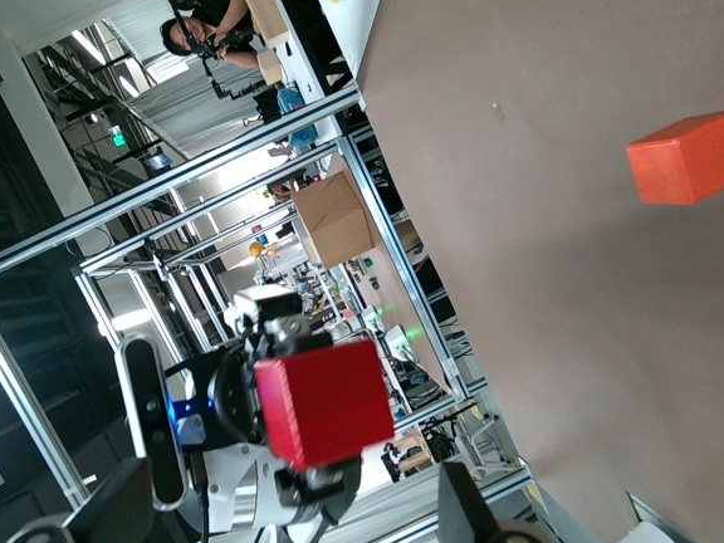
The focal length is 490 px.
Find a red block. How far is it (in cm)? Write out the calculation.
Position in the image: (323, 397)
Edge pixels: (313, 351), (338, 460)
Apparent span = √((338 − 313)² + (460 − 351)²) = 112 px
Actual span ≈ 4.3 cm
Distance = focal length × actual span ÷ apparent span = 490 × 4.3 ÷ 112 = 18.8 cm
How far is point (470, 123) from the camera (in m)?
0.73
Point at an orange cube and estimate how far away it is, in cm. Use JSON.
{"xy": [681, 162], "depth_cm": 33.0}
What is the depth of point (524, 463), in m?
1.34
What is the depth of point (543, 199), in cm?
62.1
